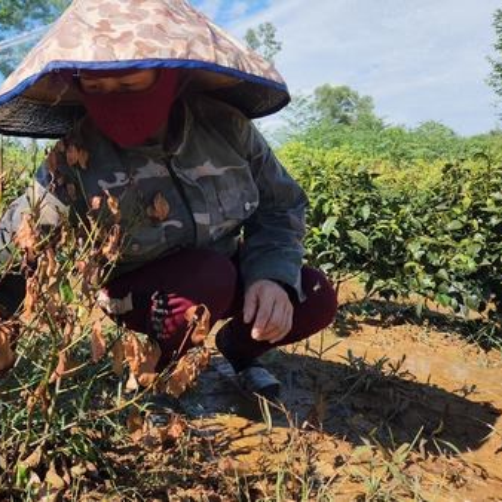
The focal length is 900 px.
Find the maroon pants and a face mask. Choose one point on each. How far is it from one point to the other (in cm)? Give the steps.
Maroon pants: pixel (219, 297), depth ≈ 145.2 cm
Face mask: pixel (134, 110), depth ≈ 132.8 cm
Offset in the image plane ≈ 31.2 cm
Depth offset = 145.2 - 132.8 = 12.4 cm
Total distance = √(offset in the image plane² + depth offset²) = √(31.2² + 12.4²) = 33.6 cm
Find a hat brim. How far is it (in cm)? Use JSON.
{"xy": [64, 104], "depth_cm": 148.2}
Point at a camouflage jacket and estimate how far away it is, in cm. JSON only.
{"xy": [196, 214], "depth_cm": 146.9}
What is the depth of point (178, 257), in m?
1.475
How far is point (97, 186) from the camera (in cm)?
141.2
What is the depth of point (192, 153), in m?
1.452
